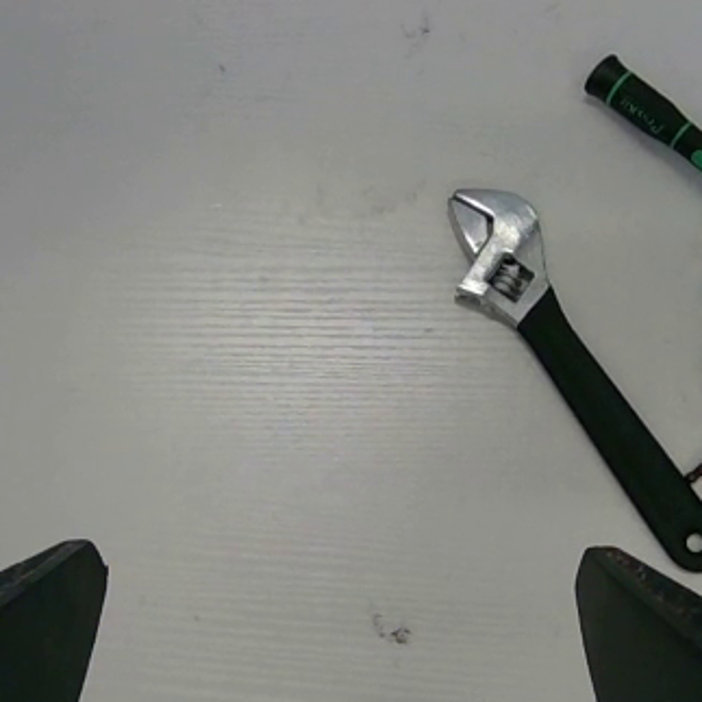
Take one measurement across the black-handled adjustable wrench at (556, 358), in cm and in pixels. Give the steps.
True span ~ 18.2 cm
Edge pixels: (458, 191), (678, 566)
Span in pixels = sqrt((678 - 458)**2 + (566 - 191)**2) = 435 px
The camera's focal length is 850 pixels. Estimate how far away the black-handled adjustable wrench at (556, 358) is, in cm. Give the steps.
Distance from the camera = focal length * true span / span in pixels = 850 * 18.2 / 435 = 35.6 cm
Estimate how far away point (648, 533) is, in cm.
35.0
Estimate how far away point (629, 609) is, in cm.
12.3
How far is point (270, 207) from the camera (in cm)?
37.7
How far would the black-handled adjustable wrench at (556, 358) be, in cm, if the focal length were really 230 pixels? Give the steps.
Distance from the camera = focal length * true span / span in pixels = 230 * 18.2 / 435 = 9.6 cm
